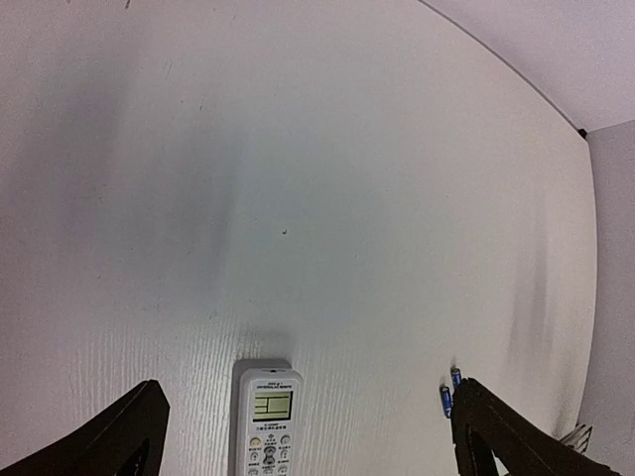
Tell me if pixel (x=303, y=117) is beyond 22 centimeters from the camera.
yes
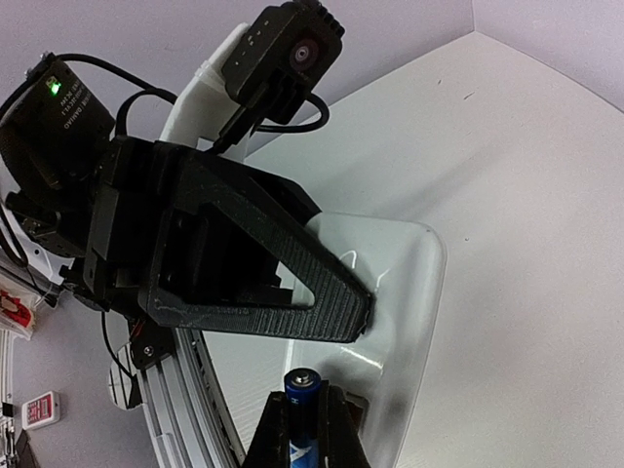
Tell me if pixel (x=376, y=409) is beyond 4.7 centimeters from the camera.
yes
